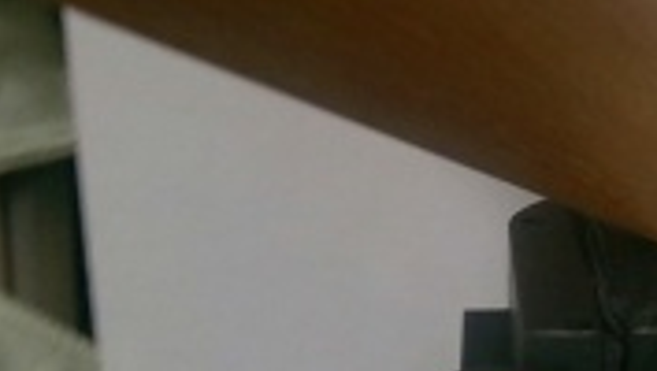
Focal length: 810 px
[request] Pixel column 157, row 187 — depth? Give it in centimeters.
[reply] about 14.9 centimetres
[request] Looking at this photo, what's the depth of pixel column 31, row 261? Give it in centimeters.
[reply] about 18.7 centimetres
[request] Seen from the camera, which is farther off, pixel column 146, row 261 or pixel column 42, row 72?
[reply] pixel column 42, row 72
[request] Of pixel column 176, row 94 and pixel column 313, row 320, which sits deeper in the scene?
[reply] pixel column 176, row 94
